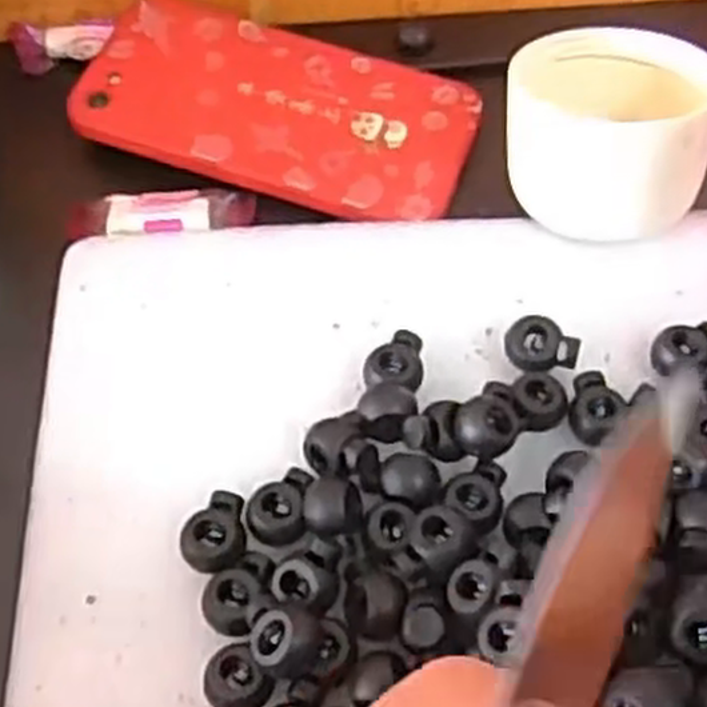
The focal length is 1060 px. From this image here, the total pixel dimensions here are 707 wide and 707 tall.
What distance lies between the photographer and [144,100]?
1.257 feet

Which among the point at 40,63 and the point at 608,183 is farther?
the point at 40,63

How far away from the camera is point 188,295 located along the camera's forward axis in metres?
0.349

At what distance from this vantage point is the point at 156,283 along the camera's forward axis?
13.80 inches

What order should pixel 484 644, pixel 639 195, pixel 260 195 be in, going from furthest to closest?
pixel 260 195
pixel 639 195
pixel 484 644

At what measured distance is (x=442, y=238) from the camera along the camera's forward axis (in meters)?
0.355

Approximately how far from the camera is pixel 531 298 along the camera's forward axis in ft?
1.120

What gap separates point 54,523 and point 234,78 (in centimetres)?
17.4

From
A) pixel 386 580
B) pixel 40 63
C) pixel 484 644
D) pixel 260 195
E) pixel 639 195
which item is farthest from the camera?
pixel 40 63

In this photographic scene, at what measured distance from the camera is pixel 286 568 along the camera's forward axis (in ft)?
0.936

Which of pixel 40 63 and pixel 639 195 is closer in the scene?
pixel 639 195

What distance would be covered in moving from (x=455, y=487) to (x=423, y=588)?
1.23 inches

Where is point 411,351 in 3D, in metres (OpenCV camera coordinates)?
(0.018, -0.001, 0.324)

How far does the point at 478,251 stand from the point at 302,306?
0.202ft

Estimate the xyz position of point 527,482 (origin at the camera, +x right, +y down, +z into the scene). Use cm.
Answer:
(5.0, 3.7, 30.1)

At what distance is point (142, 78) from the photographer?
0.388 metres

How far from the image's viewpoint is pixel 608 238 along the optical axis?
0.344 m

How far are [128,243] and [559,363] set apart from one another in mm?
149

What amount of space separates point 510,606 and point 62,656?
0.122 m

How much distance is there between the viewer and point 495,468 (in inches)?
11.87

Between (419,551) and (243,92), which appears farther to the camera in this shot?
(243,92)

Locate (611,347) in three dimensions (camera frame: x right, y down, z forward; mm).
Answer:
(81, -2, 332)
